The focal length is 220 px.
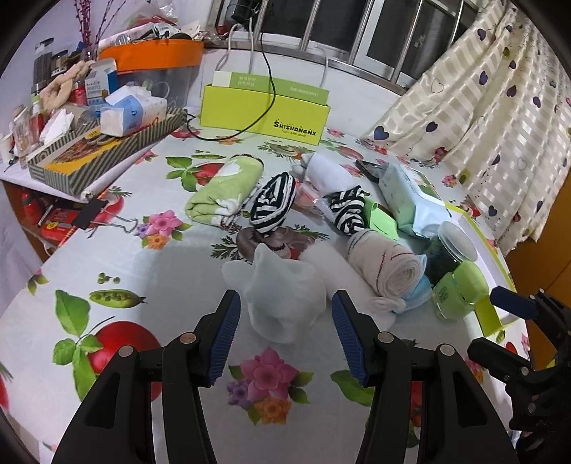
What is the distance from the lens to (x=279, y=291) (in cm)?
12.8

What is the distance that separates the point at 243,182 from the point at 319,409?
0.217 metres

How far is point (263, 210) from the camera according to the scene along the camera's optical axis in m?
0.218

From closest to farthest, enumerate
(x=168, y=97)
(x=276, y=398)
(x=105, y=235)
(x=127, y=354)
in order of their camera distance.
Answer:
(x=127, y=354) → (x=276, y=398) → (x=105, y=235) → (x=168, y=97)

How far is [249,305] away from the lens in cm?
12.8

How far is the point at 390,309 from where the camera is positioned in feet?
0.530

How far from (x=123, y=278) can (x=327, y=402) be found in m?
0.190

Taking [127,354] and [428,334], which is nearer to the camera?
[127,354]

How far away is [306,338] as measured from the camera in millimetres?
157

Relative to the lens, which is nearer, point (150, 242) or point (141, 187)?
point (150, 242)

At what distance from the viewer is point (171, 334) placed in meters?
0.134

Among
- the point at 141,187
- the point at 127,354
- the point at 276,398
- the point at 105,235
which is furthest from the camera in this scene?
the point at 141,187

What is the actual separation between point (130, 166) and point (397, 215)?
41.4 cm

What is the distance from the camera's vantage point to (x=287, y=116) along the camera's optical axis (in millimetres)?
410

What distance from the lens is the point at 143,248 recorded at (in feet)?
0.578

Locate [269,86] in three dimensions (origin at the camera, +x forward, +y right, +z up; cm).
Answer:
(36.3, -2.9, 30.7)

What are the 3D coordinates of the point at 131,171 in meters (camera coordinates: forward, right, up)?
(0.250, -0.220, 0.099)

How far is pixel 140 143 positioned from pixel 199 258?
0.907 feet

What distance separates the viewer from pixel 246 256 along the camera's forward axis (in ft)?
0.660

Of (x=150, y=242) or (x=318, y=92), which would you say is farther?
(x=318, y=92)

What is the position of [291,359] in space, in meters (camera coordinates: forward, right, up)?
(0.143, 0.005, -0.087)

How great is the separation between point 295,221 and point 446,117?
1.970 feet

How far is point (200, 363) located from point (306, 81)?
66.1 centimetres
